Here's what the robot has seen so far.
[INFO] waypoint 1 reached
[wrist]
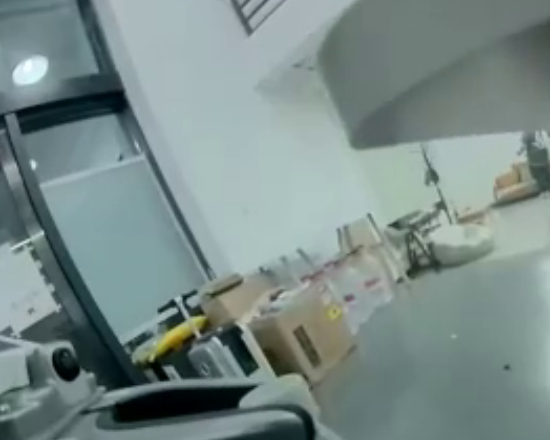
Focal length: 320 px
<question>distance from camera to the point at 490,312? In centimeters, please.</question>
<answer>138cm</answer>
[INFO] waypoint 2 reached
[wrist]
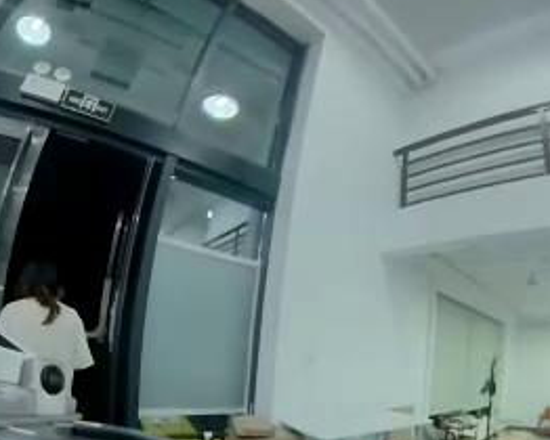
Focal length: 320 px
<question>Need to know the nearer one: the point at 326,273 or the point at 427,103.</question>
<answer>The point at 326,273</answer>
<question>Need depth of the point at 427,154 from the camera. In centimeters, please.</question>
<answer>336cm</answer>
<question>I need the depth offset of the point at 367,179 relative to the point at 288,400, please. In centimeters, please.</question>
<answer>115cm</answer>
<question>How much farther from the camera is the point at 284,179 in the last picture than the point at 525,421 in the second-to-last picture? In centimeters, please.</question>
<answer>233cm</answer>
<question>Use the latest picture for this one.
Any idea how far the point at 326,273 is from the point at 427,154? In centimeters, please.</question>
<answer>185cm</answer>
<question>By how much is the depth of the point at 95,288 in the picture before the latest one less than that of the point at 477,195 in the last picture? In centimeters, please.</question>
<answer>36cm</answer>
